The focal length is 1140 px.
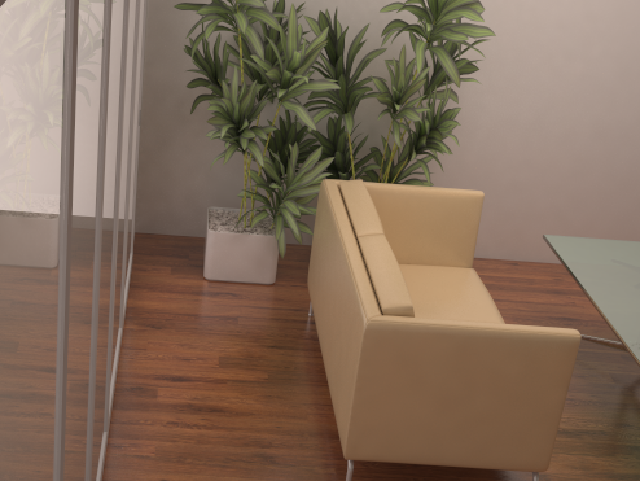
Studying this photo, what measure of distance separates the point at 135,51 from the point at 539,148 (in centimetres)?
307

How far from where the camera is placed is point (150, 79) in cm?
693

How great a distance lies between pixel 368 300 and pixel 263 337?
1497mm

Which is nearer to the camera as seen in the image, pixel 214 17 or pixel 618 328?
pixel 618 328

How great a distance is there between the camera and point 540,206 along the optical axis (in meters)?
7.47

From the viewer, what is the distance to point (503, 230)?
751cm

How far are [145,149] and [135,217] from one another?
0.42m

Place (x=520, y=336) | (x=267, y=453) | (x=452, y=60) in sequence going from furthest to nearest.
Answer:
(x=452, y=60) > (x=267, y=453) > (x=520, y=336)

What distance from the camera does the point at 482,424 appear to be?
4693mm

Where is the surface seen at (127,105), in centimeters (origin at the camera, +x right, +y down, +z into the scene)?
(-80, -56, 477)

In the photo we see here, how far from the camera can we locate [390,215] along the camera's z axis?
20.1 ft

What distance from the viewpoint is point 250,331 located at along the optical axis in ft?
20.0

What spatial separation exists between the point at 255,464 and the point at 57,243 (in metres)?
2.91

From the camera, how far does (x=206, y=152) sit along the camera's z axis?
713cm

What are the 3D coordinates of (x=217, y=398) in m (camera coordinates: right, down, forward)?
(-0.49, 0.75, 5.37)

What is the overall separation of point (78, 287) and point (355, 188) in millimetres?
3289

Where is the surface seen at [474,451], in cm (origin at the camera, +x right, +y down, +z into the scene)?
(63, 87, 473)

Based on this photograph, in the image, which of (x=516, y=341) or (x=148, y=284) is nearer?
(x=516, y=341)

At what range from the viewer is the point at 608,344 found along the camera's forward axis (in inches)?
247

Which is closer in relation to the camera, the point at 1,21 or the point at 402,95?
the point at 1,21

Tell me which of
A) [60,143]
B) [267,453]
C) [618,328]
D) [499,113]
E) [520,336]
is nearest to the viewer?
[60,143]

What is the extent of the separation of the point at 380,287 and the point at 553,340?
0.72 m

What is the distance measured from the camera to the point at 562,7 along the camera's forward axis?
703 cm
